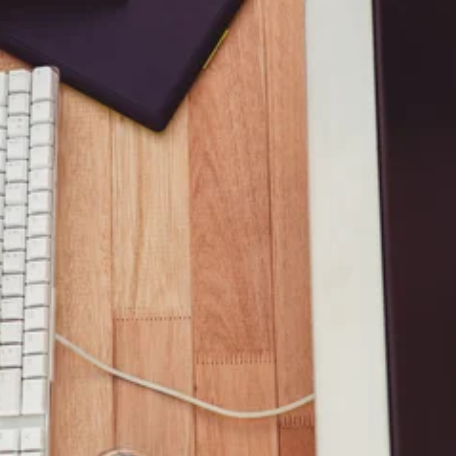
- distance camera the black graphics tablet located at column 82, row 6
- 1.31 m or so.
- Please verify whether the lens is less than 0.95 m from the cable on desk located at column 178, row 393. (yes/no)
- No
- Estimate the distance between the camera and the white keyboard located at column 6, row 363.
- I'd estimate 1.23 m.
- How far apart are the cable on desk located at column 178, row 393 and the white keyboard located at column 6, row 363 in real space, point to point?
- Close to 0.14 m.
- Give me the range from the camera to the surface at column 71, row 107.
- Estimated at 1.30 m.
- What's the z-distance of the surface at column 136, row 437 from the camera?
- Estimated at 1.24 m.
- is the surface at column 233, row 323 further away than 0.9 m from cam
(yes/no)
- Yes
- In this picture, how far from the camera is the surface at column 191, row 338?
- Somewhere near 1.26 m.
